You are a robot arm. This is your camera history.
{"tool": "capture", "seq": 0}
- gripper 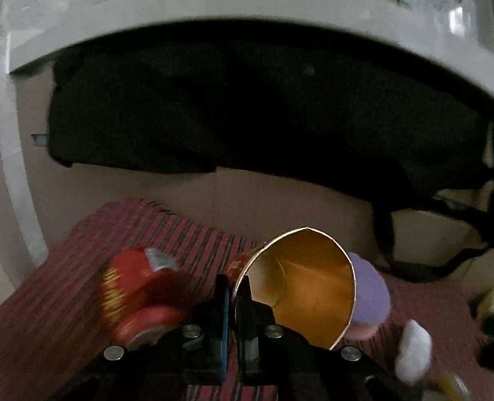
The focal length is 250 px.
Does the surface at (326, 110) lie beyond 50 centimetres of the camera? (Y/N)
N.
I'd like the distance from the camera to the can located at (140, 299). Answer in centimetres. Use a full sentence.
From where the picture was taken, the can located at (140, 299) is about 17.1 centimetres away.
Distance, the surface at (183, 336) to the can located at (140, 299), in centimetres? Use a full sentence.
As the crow flies, the surface at (183, 336) to the can located at (140, 299) is 12.4 centimetres.
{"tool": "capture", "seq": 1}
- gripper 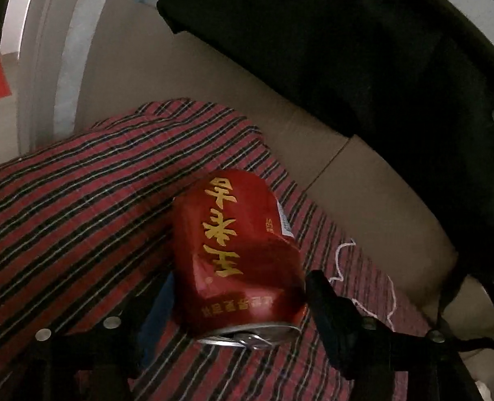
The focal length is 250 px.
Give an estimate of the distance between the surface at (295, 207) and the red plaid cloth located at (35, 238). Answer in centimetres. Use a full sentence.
From the surface at (295, 207) to the red plaid cloth located at (35, 238) it is 22.5 centimetres.
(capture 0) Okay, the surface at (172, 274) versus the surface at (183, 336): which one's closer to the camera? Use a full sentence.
For the surface at (172, 274) versus the surface at (183, 336), closer to the camera is the surface at (183, 336).
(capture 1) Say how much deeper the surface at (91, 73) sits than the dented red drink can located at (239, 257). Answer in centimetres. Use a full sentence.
The difference in camera distance, the surface at (91, 73) minus the dented red drink can located at (239, 257), is 27.0 centimetres.
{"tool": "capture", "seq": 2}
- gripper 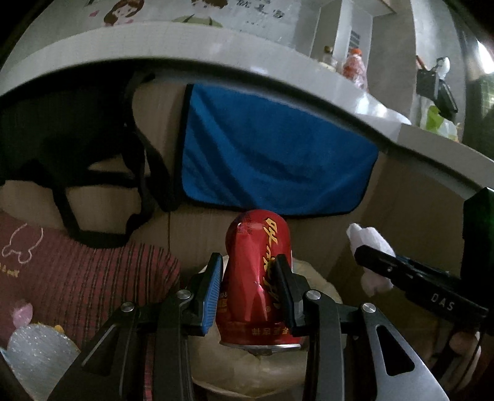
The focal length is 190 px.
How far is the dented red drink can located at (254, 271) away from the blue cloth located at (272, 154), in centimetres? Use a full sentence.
The distance from the dented red drink can located at (254, 271) to the blue cloth located at (272, 154) is 19.1 centimetres.
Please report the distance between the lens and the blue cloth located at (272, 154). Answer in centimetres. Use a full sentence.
The blue cloth located at (272, 154) has a depth from the camera of 25.3 centimetres.
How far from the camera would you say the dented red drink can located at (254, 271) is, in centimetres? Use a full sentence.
From the look of it, the dented red drink can located at (254, 271) is 9.9 centimetres from the camera.
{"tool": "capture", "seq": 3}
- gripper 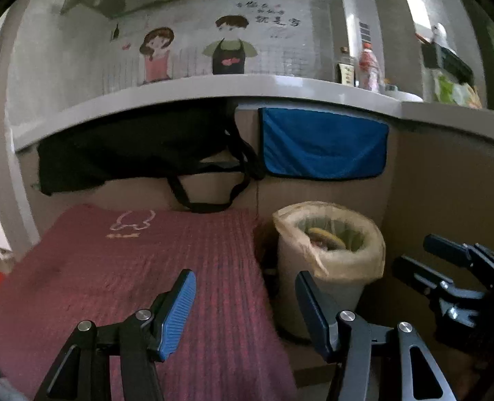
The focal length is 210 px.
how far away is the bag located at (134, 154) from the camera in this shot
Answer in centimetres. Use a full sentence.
The range from the camera to the bag located at (134, 154) is 45.6 centimetres.
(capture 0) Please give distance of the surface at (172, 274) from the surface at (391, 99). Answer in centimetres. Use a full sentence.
The straight-line distance between the surface at (172, 274) and the surface at (391, 99) is 27.8 centimetres.
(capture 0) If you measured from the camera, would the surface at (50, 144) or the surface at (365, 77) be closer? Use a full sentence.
Comparing the surface at (50, 144) with the surface at (365, 77), the nearer to the camera is the surface at (365, 77).
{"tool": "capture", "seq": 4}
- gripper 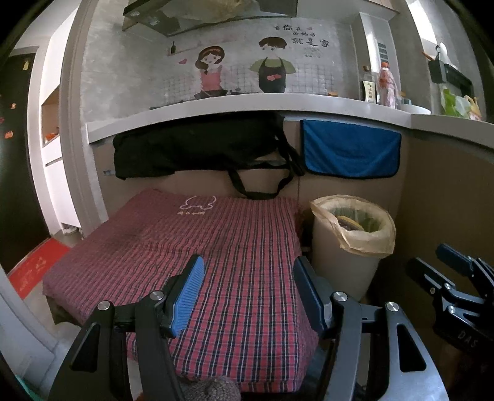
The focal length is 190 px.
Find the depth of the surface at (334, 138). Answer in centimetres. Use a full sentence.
The surface at (334, 138) sits 49.6 centimetres from the camera.
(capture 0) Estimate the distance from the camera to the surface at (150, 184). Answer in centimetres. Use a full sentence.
Measured from the camera, the surface at (150, 184) is 34.5 centimetres away.
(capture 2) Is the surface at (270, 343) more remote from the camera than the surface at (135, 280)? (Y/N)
N.
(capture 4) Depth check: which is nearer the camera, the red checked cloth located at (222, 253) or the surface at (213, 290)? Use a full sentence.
Comparing how far the red checked cloth located at (222, 253) and the surface at (213, 290) are from the camera, the nearer is the surface at (213, 290).
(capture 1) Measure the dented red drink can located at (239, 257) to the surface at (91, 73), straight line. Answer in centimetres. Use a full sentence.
The distance from the dented red drink can located at (239, 257) to the surface at (91, 73) is 49.8 centimetres.
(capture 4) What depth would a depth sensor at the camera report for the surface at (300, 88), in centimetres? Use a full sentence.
The surface at (300, 88) lies at roughly 90.6 centimetres from the camera.
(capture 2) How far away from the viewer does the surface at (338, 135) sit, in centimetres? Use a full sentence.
From the look of it, the surface at (338, 135) is 26.5 centimetres from the camera.
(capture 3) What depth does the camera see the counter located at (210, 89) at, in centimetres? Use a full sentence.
From the lens, the counter located at (210, 89) is about 41.4 centimetres away.
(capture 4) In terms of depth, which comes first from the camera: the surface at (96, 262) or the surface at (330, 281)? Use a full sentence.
Between the surface at (96, 262) and the surface at (330, 281), the one closer to the camera is the surface at (96, 262).
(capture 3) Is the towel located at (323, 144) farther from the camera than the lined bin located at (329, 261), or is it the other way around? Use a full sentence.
Of the towel located at (323, 144) and the lined bin located at (329, 261), the camera is farther from the towel.
